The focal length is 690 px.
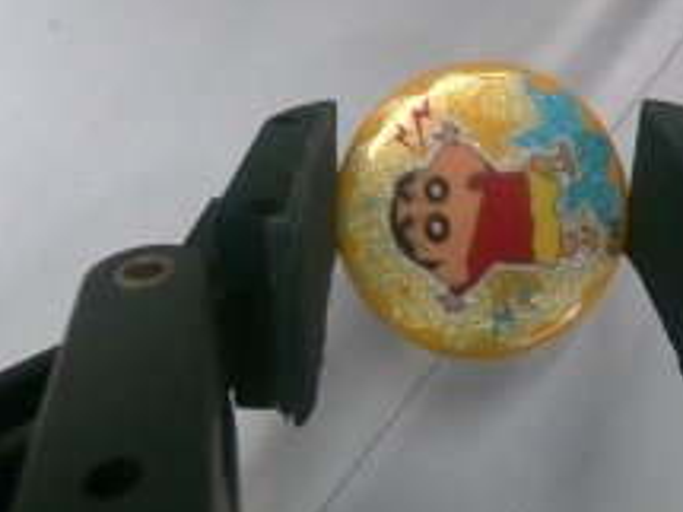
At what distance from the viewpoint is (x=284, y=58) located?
0.133 meters

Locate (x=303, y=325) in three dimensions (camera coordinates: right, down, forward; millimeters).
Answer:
(-4, 8, 83)

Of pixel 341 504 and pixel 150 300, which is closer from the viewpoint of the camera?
pixel 150 300

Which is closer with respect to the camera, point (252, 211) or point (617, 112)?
point (252, 211)

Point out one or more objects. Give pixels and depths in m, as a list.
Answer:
- round yellow cartoon badge (481, 211): 0.094 m

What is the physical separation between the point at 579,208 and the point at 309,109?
41 millimetres

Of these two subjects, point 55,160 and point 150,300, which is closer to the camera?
point 150,300

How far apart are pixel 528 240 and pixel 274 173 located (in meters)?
0.036

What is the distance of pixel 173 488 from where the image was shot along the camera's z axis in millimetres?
51

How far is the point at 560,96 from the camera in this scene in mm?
96

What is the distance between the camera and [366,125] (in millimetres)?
102

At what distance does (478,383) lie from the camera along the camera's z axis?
0.417ft

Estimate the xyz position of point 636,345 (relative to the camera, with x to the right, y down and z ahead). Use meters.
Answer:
(0.056, 0.017, 0.125)

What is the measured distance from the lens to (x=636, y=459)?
0.124 m

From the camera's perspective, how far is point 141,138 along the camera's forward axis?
13.5 cm

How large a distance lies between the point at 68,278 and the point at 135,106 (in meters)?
0.034

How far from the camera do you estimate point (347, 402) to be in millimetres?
129
